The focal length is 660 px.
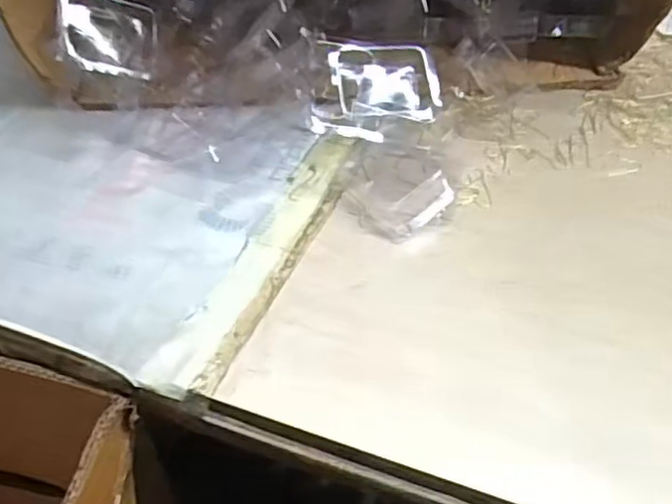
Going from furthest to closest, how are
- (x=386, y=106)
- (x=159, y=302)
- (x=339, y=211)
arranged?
(x=386, y=106) → (x=339, y=211) → (x=159, y=302)

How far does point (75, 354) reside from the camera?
41.9 centimetres

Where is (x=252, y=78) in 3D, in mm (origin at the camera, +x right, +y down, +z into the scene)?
(-71, -148, 568)

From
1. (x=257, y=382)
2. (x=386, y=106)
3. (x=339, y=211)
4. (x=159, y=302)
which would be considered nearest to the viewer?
(x=257, y=382)

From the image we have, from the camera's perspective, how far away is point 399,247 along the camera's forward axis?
1.557 feet

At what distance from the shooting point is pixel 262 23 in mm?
565

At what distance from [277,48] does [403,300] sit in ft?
0.85

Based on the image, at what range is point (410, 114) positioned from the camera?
0.57 metres

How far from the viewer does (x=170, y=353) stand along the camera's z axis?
0.42 metres

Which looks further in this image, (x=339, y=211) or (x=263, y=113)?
(x=263, y=113)

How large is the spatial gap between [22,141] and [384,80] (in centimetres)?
30.9

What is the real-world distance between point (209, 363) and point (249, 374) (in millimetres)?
26

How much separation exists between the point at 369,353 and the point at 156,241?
0.587ft

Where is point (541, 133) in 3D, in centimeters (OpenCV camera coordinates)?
(18.3, -10.6, 57.7)

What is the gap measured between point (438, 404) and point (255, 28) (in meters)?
0.35

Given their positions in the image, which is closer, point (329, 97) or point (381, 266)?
point (381, 266)

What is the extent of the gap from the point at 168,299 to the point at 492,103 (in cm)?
34.6

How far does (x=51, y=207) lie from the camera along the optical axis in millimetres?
508

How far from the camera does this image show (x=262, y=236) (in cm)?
49.1

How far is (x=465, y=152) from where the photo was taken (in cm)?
55.5

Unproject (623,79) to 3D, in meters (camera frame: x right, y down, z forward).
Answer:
(0.283, -0.169, 0.633)

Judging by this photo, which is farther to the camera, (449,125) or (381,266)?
(449,125)

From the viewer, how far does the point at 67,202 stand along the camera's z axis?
511 millimetres
